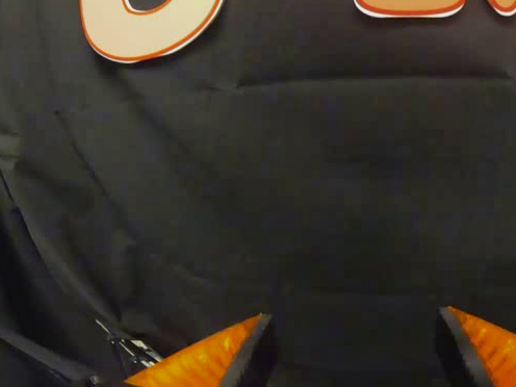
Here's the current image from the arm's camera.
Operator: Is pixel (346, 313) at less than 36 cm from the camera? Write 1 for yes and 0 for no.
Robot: 0
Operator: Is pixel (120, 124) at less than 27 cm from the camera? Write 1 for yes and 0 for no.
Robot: 0
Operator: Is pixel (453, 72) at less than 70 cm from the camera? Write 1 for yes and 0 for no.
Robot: 1
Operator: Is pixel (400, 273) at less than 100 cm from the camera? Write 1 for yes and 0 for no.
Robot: 1
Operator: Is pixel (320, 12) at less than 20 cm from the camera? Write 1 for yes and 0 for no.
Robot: 0
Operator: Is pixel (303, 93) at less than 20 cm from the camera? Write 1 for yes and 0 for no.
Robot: 0
